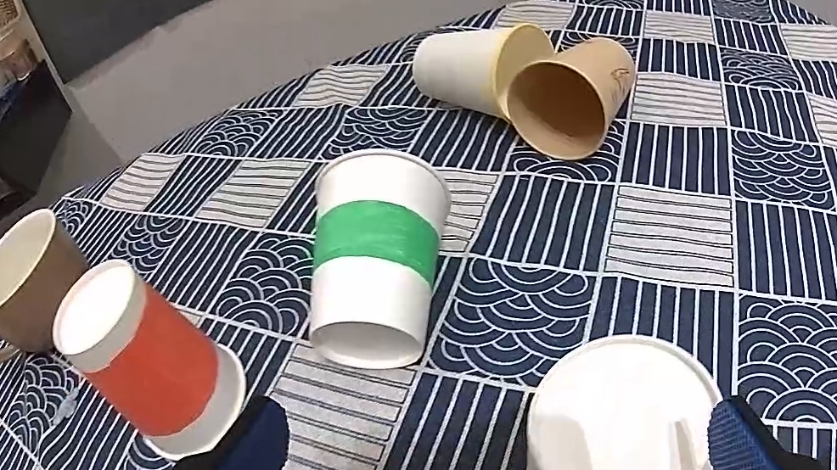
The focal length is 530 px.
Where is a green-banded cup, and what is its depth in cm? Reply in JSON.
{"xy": [374, 263], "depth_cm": 22.4}
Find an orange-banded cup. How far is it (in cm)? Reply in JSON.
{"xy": [154, 360], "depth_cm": 19.2}
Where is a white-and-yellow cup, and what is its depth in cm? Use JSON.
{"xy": [472, 68], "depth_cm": 34.0}
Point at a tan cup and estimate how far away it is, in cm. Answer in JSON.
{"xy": [570, 106], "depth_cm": 34.6}
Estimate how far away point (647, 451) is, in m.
0.122
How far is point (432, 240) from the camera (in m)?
0.252
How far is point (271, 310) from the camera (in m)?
0.285
